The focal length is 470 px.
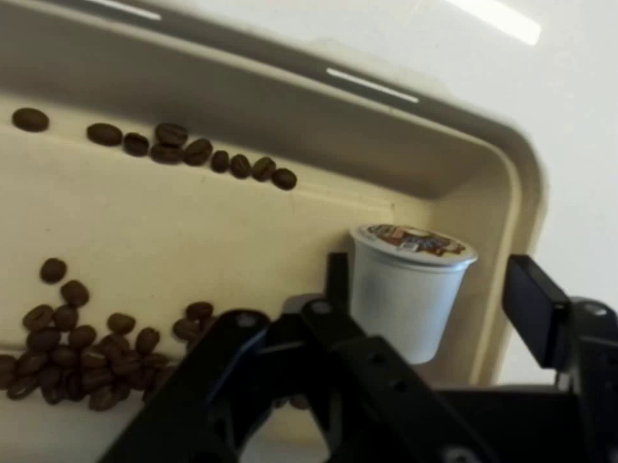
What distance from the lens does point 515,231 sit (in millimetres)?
181

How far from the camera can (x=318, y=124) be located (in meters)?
0.17

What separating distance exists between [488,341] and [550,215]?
3.52 inches

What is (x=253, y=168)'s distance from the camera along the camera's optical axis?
0.19m

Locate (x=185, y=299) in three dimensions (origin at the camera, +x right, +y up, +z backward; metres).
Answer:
(-0.049, -0.027, -0.191)

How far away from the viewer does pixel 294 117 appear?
0.560 feet

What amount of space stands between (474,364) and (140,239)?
0.469 feet

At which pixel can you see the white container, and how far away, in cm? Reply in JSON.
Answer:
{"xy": [408, 296], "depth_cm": 18.6}

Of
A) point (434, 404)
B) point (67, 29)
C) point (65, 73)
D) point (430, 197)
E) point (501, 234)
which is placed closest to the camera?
point (434, 404)

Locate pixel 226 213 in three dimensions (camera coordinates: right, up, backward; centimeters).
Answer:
(-3.2, 0.7, -19.1)

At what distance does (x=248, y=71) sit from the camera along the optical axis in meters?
0.15

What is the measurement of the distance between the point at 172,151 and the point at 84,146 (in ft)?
0.10

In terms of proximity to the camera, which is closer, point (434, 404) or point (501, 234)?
point (434, 404)

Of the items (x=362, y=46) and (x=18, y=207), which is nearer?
(x=18, y=207)

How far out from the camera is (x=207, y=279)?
0.631 ft

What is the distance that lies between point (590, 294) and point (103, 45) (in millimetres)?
261

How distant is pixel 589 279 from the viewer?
0.25 m

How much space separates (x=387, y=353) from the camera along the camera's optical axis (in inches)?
3.79

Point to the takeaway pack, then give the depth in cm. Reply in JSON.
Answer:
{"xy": [343, 141], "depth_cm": 18.3}
